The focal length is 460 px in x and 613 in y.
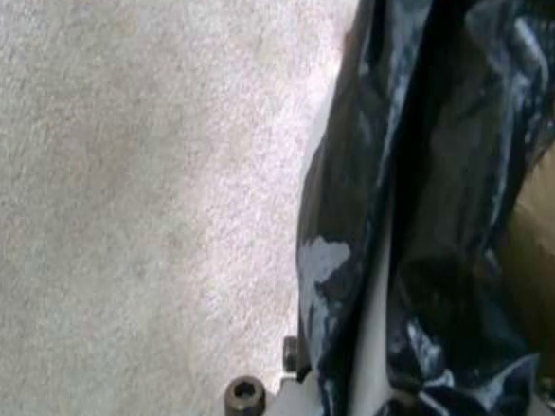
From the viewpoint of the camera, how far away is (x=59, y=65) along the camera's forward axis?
0.360 meters

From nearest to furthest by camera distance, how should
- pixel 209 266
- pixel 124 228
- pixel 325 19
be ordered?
pixel 124 228 → pixel 209 266 → pixel 325 19

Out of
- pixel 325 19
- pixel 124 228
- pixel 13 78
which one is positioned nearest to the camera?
pixel 13 78

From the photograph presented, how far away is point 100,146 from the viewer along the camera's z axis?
38.4 cm

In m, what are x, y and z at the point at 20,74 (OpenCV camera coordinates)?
(-0.177, -0.069, 0.344)

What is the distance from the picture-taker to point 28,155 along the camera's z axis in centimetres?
35.0

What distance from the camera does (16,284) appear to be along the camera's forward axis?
34.6 cm

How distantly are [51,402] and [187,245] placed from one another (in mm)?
147

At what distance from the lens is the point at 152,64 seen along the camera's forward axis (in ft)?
1.340

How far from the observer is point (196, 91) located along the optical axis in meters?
0.441

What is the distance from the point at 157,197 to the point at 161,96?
0.215ft

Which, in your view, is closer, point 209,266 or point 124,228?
point 124,228

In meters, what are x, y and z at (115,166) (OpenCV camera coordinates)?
(-0.130, -0.025, 0.392)

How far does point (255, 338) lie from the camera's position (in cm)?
50.7

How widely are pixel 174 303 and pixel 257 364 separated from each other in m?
0.121

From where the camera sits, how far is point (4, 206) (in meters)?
0.340

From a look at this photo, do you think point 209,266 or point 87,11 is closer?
point 87,11

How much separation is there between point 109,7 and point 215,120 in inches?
4.62

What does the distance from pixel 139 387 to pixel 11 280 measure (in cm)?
12.5

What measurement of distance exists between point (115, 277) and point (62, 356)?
0.198ft

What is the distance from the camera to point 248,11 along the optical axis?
1.557 ft

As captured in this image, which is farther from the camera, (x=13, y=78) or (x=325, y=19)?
(x=325, y=19)

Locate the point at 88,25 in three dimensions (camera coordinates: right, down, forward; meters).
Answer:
(-0.141, -0.103, 0.371)
